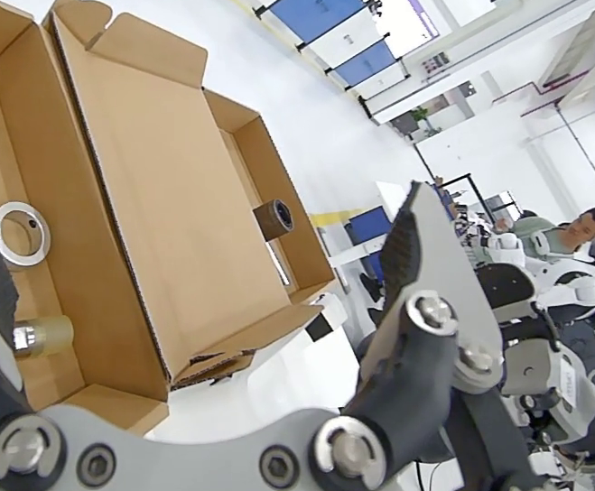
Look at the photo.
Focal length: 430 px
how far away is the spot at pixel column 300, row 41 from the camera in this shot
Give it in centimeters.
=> About 506.1 centimeters.
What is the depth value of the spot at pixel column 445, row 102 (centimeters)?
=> About 713.6 centimeters.
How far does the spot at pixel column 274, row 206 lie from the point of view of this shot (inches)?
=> About 24.1 inches.
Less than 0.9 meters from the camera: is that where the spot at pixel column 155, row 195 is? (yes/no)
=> Yes.
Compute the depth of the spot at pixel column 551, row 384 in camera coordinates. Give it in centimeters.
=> About 39.2 centimeters.
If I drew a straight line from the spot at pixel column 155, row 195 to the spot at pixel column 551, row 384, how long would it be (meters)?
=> About 0.347 meters.
